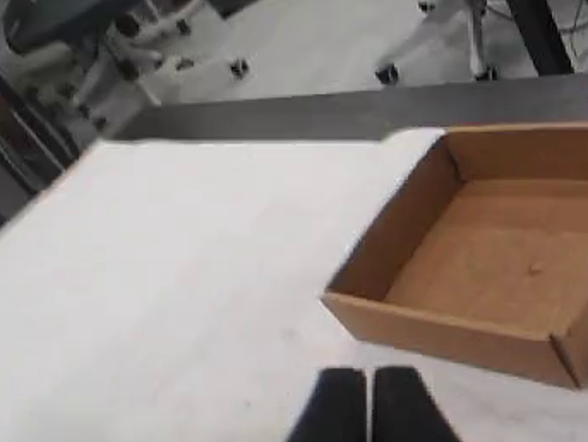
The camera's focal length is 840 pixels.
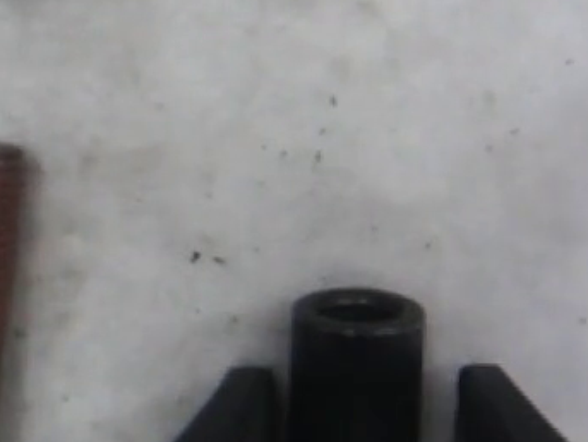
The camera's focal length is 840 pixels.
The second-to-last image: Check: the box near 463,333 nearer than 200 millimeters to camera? no
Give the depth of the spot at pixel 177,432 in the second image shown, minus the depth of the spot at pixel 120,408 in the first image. -433 millimeters
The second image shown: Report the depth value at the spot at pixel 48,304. 119 millimeters
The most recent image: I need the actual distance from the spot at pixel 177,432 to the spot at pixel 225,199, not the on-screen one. 35 millimeters
